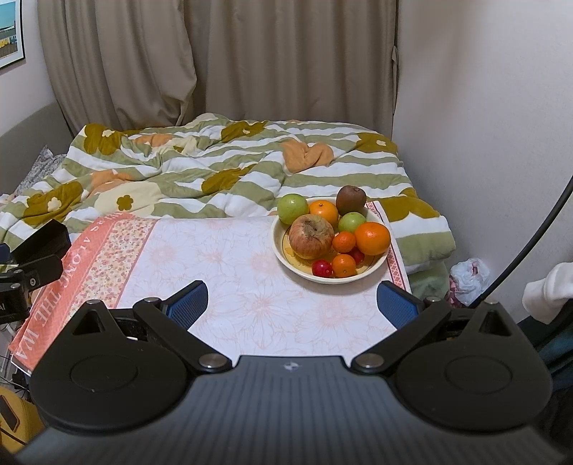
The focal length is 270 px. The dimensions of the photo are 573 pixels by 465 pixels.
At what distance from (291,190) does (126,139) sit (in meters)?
0.843

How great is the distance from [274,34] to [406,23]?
692 mm

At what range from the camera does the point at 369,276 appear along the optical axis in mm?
413

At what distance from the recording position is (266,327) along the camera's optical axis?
35.1 centimetres

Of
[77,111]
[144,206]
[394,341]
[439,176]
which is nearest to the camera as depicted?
[394,341]

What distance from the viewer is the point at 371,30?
111.0cm

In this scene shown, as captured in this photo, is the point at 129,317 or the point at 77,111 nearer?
the point at 129,317

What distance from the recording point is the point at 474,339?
2.20 inches

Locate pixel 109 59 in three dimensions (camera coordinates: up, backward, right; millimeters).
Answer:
(929, -1048, -1033)

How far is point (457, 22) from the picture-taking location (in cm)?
60.2

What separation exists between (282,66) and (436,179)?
98.7 centimetres

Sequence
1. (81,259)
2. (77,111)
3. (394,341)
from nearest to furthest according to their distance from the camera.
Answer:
1. (394,341)
2. (81,259)
3. (77,111)

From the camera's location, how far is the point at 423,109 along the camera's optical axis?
1.007 meters

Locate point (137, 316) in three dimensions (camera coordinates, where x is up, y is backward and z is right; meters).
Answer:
(-0.032, -0.077, -0.052)

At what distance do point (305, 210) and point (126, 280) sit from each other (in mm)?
342

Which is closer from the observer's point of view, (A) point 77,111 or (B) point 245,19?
(B) point 245,19

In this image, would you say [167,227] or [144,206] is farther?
[144,206]

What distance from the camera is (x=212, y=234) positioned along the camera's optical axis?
0.490 metres

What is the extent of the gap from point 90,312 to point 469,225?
998mm

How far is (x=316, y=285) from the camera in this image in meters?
0.404

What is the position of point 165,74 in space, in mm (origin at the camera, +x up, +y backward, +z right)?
(790, -1163, -669)

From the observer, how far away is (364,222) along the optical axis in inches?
17.40

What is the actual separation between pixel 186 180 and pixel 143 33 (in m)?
0.941
